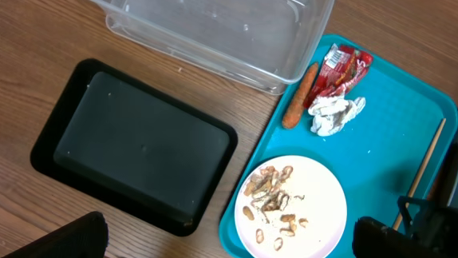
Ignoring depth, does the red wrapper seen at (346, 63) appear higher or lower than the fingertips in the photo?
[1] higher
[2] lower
1

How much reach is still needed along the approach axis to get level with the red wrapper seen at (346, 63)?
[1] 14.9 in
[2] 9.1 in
1

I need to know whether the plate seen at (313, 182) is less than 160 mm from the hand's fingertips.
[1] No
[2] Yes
1

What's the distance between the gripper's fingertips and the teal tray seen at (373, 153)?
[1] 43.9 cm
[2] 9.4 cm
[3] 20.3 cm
1

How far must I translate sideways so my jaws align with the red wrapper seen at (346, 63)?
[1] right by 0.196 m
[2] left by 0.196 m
1

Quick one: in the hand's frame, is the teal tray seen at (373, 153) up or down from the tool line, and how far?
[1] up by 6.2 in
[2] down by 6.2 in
2

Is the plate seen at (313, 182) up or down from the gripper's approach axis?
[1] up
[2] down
2

